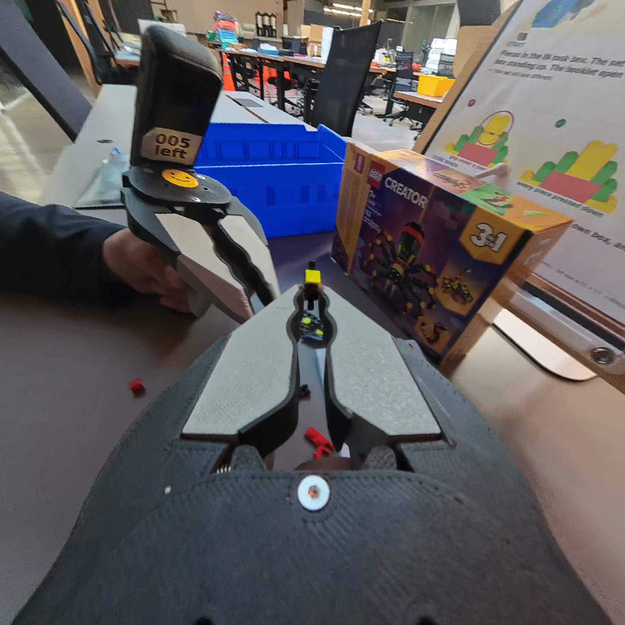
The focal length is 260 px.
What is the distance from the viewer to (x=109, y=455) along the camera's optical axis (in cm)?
17.9

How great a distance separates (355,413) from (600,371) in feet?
0.774

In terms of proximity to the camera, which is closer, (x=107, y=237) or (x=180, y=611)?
(x=180, y=611)

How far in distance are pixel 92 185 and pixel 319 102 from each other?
144.7 centimetres

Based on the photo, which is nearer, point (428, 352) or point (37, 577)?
point (37, 577)

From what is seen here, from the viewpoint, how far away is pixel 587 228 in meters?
0.201

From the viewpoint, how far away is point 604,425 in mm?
220

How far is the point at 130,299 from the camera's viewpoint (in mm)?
286

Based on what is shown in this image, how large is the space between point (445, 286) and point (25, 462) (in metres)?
0.322

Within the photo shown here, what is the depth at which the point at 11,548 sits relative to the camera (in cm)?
14.4

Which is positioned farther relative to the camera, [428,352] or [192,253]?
[428,352]

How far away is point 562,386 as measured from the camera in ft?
0.800

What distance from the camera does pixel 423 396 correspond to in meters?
0.074

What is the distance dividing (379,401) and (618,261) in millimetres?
241

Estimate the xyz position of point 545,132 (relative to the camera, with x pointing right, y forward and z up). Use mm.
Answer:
(198, 223, 154)

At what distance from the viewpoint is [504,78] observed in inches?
9.76

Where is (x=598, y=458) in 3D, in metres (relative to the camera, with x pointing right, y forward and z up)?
(0.218, 0.200, -0.112)
